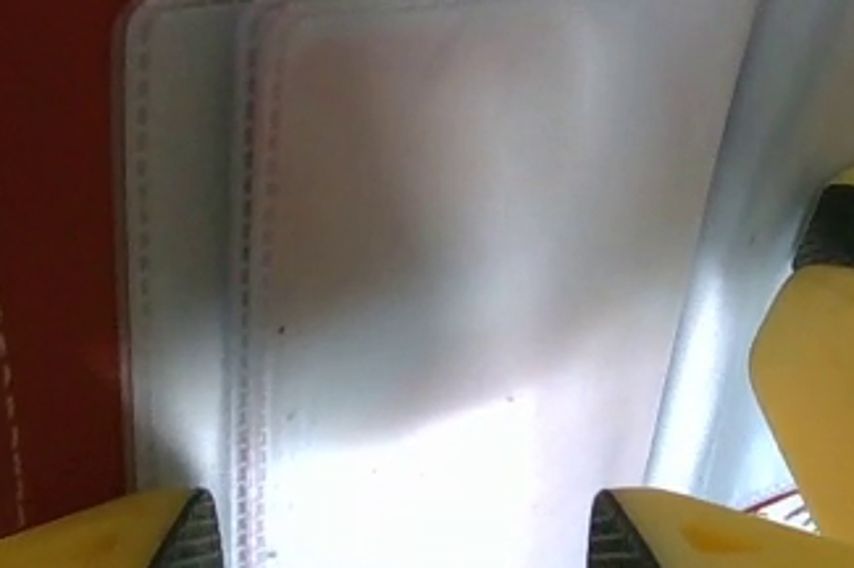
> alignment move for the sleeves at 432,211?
right by 2 millimetres, then up by 27 millimetres
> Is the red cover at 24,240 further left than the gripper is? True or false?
true
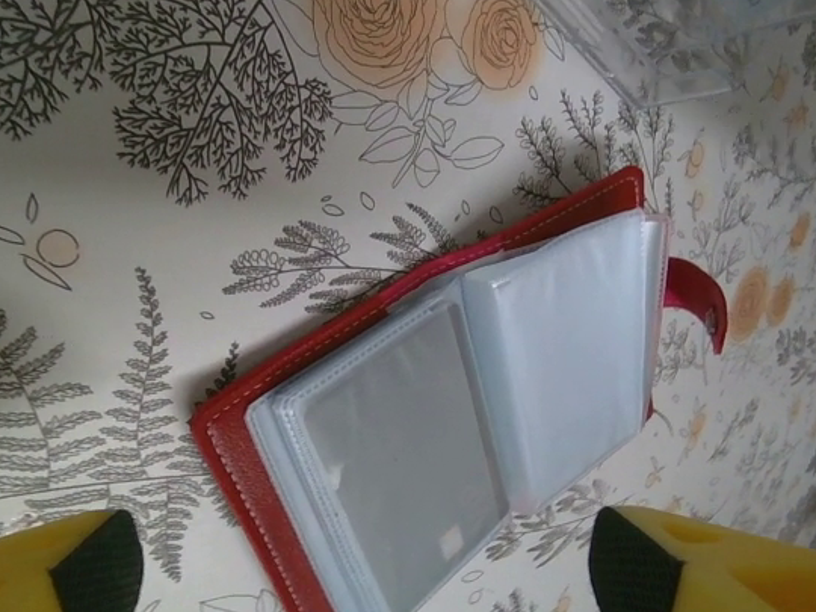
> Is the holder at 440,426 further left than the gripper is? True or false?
false
